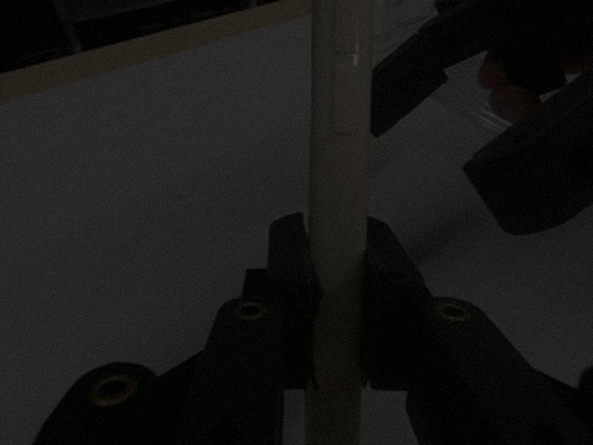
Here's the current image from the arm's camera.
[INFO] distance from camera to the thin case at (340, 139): 84 mm
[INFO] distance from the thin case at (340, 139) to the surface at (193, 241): 164 mm
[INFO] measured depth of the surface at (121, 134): 292 mm
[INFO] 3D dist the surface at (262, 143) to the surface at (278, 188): 48 mm
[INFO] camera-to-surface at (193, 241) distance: 231 mm
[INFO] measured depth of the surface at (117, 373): 60 mm
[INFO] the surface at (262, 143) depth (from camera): 293 mm
